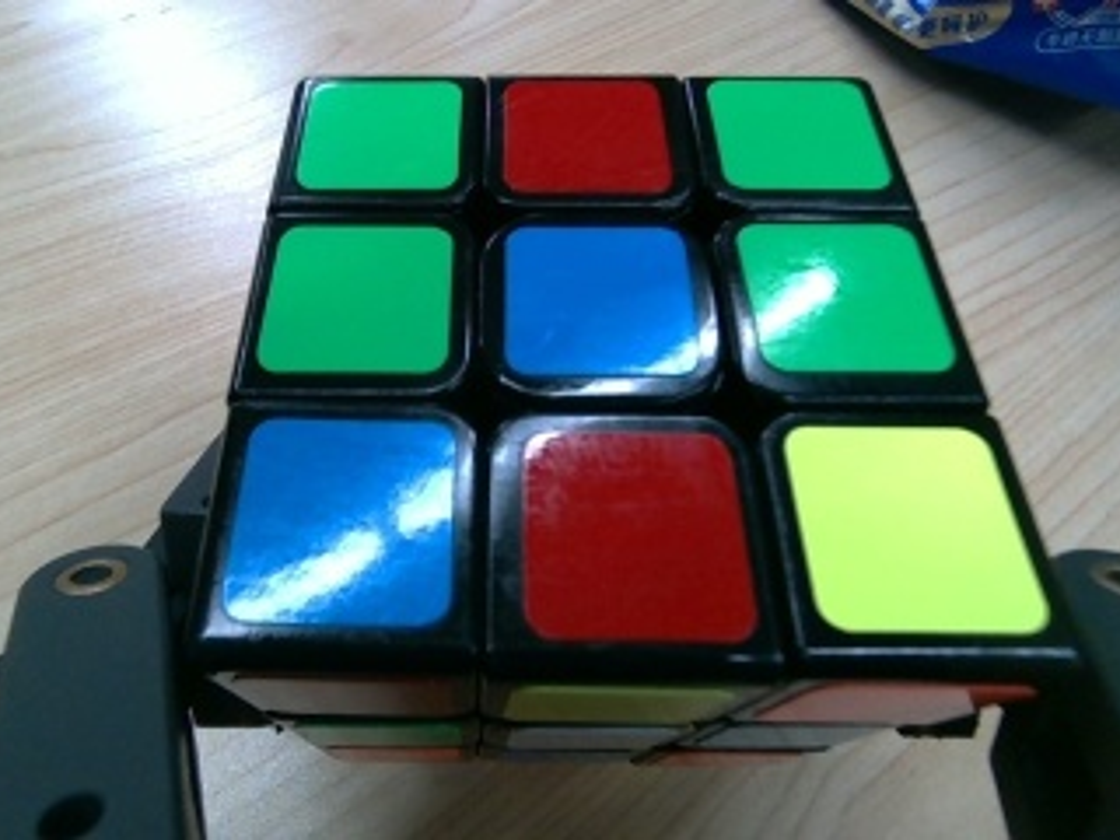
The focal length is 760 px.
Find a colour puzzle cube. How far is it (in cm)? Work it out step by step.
Pixel: (621, 519)
Endpoints: (229, 421), (992, 421)
Apparent size = 992 - 229 = 763 px
Actual size ≈ 6.9 cm
Distance = focal length · actual size / apparent size = 760 · 6.9 / 763 = 6.9 cm
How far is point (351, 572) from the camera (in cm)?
6.1
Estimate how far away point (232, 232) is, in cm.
17.3
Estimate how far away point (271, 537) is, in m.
0.063
